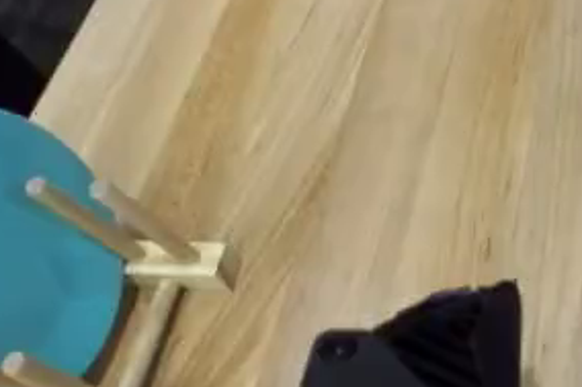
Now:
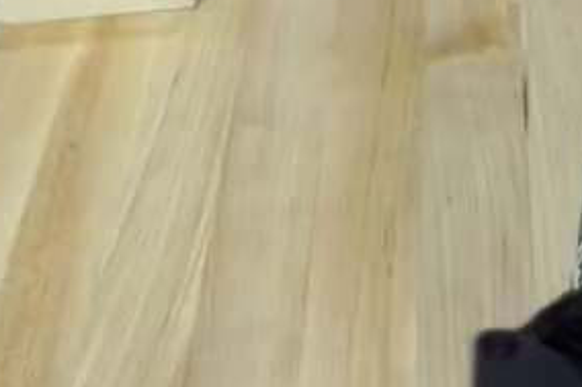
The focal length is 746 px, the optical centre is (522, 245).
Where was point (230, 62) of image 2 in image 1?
out of view
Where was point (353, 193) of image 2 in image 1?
[493, 16]
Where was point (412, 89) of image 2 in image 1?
out of view
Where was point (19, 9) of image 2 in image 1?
out of view
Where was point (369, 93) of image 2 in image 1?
out of view
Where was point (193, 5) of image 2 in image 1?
out of view
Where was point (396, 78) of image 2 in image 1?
out of view
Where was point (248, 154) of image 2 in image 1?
out of view
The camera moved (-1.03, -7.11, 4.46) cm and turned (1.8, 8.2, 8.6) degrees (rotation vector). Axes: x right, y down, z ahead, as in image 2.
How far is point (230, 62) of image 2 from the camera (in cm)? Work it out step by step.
Match in image 1: out of view, so can't triangulate
Estimated depth ≈ 36.4 cm
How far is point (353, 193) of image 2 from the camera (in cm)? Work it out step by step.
Match in image 1: (493, 16)
Lens distortion: small
Corrected for the turn = (493, 16) rotated by (-1.8, -8.2, -8.6) degrees = (353, 52)
Shift in y = 52 − 193 = -141 px
Pixels from centre = 52 − 245 = -193 px
Depth = (focal length × move down − pixels from centre × move ahead) / shift = (746 × (-7.11) − (-193) × 4.46) / (-141) = (-5304.06 − (-860.78)) / (-141) = -4443.28 / (-141) = 31.5 cm
